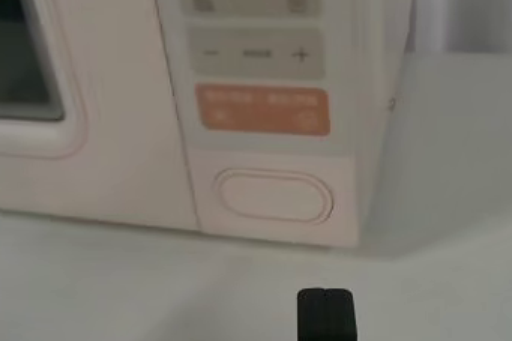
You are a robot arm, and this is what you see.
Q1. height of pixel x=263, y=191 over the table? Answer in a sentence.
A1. Its height is 4.7 centimetres.

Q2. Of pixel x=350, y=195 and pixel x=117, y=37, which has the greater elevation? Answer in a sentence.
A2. It's pixel x=117, y=37.

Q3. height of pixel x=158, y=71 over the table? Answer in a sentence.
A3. Its height is 10.6 centimetres.

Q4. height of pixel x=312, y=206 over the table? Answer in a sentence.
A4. It's 4.0 centimetres up.

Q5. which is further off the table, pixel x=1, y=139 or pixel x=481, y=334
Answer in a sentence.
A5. Pixel x=1, y=139 is higher.

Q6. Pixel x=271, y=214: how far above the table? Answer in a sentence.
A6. It's 3.3 centimetres up.

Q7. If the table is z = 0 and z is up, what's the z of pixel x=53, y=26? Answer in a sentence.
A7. It's 12.5 centimetres up.

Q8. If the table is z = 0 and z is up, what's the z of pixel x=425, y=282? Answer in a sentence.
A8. It's 0.0 centimetres up.

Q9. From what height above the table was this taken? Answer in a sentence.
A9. The camera is at 21.6 centimetres.

